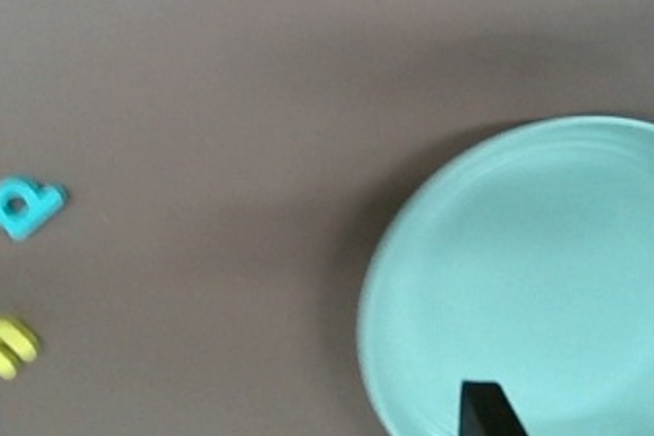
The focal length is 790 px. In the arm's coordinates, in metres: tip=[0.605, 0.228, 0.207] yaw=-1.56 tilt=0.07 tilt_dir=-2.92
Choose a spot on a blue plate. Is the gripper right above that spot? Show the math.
Blue plate: at (591, 265)
Spot straight below the gripper: (252, 158)
Error right in the picture ~ 0.161 m
Error up in the picture ~ -0.055 m
Picture right, in the arm's axes = (cos(yaw), sin(yaw)) = (cos(-1.56), sin(-1.56)) = (0.011, -1.000)
Picture up, in the arm's axes = (-sin(yaw), cos(yaw)) = (1.000, 0.011)
Move = error right * picture right + error up * picture up = 0.161 * (0.011, -1.000) + (-0.055) * (1.000, 0.011) = (-0.053, -0.162) m
Goal = tip + move = (0.605, 0.228) + (-0.053, -0.162) = (0.552, 0.066) m
Distance to move = sqrt((-0.053)**2 + (-0.162)**2) = 0.170 m
Lined up (within 0.02 m)? 0.170 >= 0.02, so no
